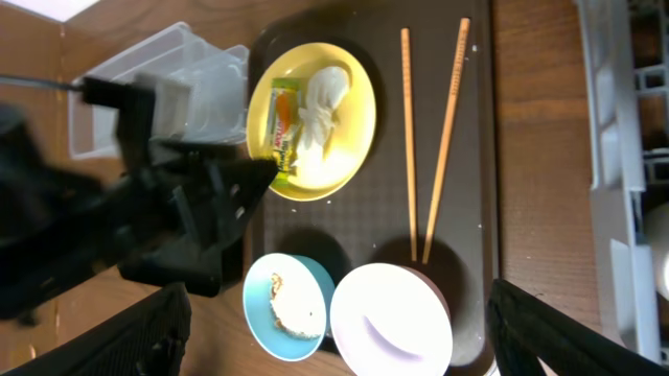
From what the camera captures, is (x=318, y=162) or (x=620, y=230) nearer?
(x=620, y=230)

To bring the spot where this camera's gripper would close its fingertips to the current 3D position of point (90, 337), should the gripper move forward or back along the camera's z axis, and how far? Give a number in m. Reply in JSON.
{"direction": "back", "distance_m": 0.031}

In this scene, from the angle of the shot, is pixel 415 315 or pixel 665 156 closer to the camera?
pixel 665 156

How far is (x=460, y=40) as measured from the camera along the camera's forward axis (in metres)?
0.321

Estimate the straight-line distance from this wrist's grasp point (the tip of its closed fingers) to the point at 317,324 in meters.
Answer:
0.324

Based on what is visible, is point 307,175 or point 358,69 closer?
point 358,69

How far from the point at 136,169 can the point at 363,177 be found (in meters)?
0.221

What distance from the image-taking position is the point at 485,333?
30.9 centimetres

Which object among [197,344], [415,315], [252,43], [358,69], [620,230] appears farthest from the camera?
[197,344]

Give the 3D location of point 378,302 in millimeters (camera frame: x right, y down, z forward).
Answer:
(50, 121, 353)

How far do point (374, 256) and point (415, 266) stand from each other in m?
0.046

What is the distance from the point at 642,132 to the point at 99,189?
39.2cm

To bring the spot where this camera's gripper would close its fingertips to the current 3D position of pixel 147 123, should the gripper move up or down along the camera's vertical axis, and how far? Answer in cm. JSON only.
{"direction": "up", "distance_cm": 7.8}

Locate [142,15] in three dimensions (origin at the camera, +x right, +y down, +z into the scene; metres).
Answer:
(-0.353, -0.320, 0.628)

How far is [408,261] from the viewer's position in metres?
0.348

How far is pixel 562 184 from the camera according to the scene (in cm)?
28.1

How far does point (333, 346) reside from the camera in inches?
15.39

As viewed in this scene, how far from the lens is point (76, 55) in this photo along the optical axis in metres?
0.774

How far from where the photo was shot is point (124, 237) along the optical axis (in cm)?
22.8

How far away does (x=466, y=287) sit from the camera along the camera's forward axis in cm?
31.8

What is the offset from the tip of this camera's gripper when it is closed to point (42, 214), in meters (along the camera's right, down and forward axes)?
(-0.163, -0.019, 0.095)

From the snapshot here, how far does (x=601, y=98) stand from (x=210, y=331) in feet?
1.775

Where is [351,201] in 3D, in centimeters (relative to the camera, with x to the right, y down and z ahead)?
(2.3, 1.7, 38.5)

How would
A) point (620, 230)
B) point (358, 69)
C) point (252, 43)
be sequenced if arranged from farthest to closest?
point (252, 43) > point (358, 69) > point (620, 230)

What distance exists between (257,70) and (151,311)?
43.1 centimetres

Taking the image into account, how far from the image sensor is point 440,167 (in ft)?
1.080

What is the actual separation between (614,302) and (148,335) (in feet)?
0.911
